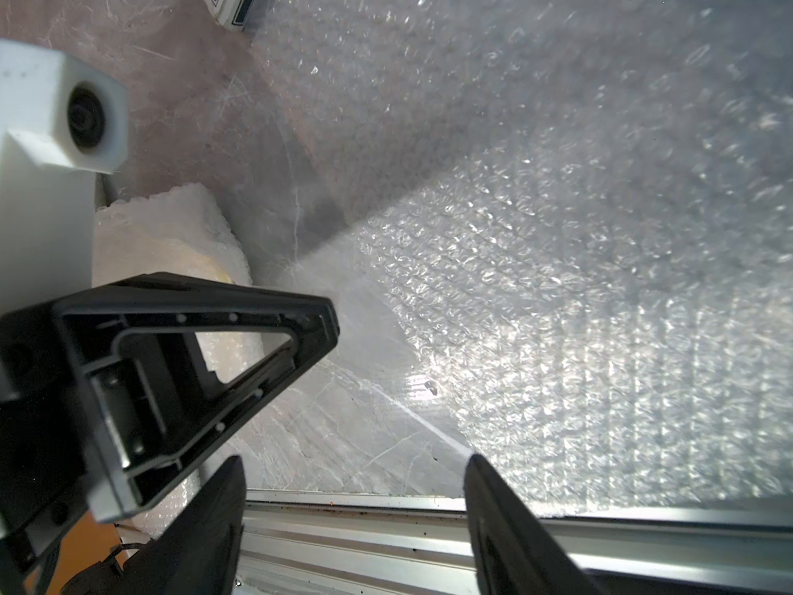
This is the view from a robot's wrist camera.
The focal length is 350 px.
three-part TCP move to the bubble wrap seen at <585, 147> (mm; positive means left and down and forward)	[-92, -68, 87]
